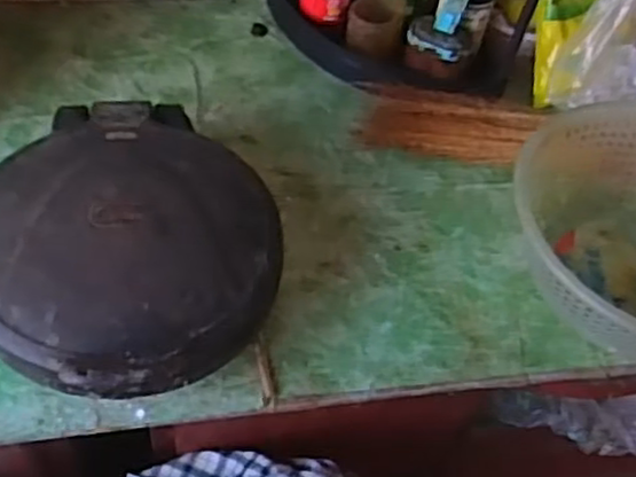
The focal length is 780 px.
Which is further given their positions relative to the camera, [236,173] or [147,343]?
[236,173]

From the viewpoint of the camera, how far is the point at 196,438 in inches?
33.31

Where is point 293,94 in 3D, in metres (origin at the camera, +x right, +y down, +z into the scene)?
(-0.029, -0.169, 0.952)

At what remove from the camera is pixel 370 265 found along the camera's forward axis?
80.9cm

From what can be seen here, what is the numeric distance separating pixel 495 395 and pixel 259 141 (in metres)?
0.463

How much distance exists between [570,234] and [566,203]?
3.6 cm

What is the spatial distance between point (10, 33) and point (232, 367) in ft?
1.713

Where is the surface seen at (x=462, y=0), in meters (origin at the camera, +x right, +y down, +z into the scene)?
(0.158, -0.258, 0.887)

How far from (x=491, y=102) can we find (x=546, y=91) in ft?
0.266

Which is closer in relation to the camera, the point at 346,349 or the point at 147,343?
the point at 147,343

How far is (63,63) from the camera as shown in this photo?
937mm

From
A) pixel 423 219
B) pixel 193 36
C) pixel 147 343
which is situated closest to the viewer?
pixel 147 343

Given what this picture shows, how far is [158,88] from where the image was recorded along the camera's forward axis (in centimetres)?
93.7

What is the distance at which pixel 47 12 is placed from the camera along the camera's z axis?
3.280 feet

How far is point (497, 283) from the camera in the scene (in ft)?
2.669

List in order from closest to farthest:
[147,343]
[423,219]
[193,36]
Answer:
[147,343]
[423,219]
[193,36]

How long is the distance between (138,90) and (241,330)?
0.387m

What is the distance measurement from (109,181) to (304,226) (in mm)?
210

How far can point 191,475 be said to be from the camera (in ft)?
2.709

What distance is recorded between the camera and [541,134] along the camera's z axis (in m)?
0.800

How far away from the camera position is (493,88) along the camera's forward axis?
93.6cm

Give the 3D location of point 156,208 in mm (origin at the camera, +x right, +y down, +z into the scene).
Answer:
(-142, -25, 689)

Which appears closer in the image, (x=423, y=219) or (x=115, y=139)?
(x=115, y=139)
